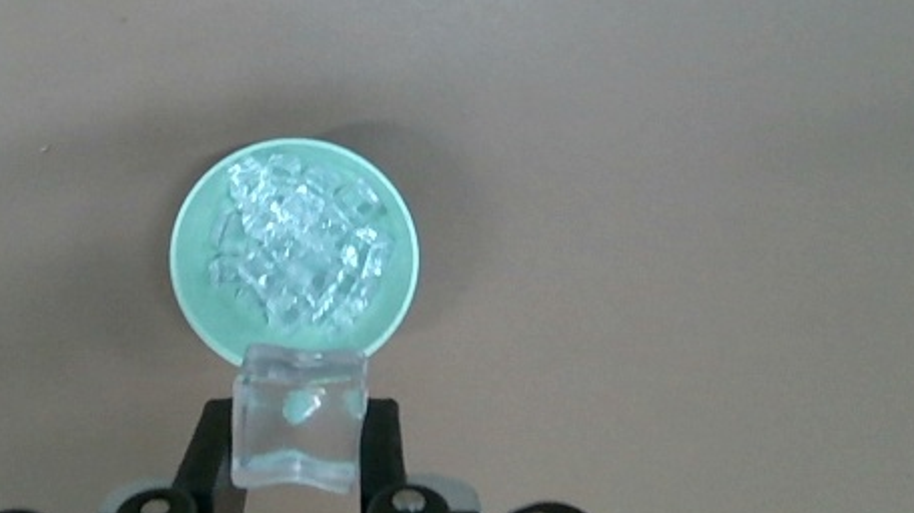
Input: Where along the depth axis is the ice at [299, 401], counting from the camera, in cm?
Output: 14.3cm.
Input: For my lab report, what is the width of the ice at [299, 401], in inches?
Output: 0.9in.
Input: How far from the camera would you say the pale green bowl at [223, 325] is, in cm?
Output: 44.7cm.
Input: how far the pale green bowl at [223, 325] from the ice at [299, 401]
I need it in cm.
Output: 31.5cm.
